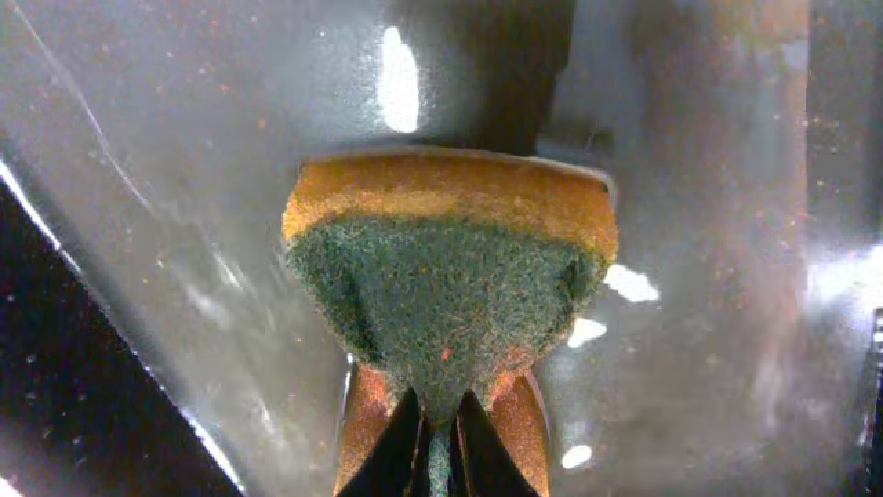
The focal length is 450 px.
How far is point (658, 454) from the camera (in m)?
0.121
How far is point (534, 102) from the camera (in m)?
0.083
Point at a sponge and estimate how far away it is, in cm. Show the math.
Pixel: (451, 243)
Endpoints: (341, 156), (561, 339)
Size in the image = √((561 - 341)² + (339 - 156)²) = 286 px
Actual size ≈ 6.1 cm
Distance from the camera = focal length × actual size / size in the image = 450 × 6.1 / 286 = 9.6 cm
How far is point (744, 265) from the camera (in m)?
0.094
